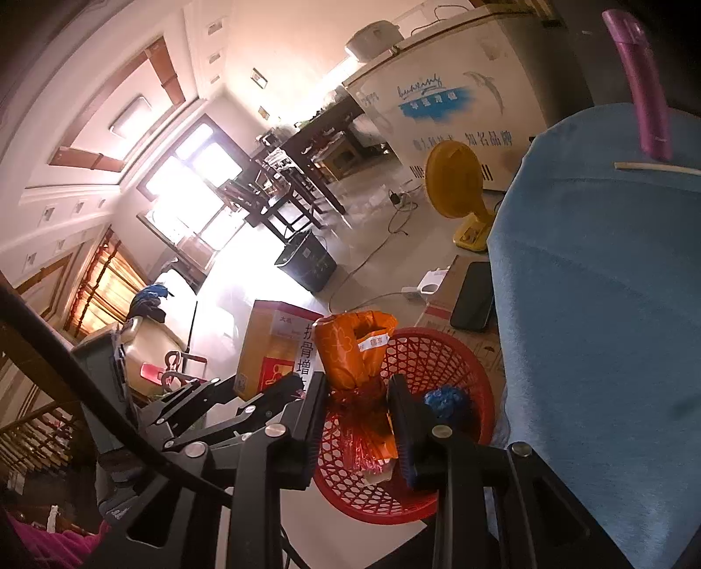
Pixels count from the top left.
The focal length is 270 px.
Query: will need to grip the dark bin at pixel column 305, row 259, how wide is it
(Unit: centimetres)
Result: About 32.9 cm.
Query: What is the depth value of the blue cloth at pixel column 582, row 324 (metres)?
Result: About 0.148 m.
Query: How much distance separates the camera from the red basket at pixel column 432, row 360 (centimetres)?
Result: About 32.4 cm.
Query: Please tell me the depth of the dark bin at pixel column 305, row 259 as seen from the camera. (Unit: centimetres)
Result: About 148.5 cm.
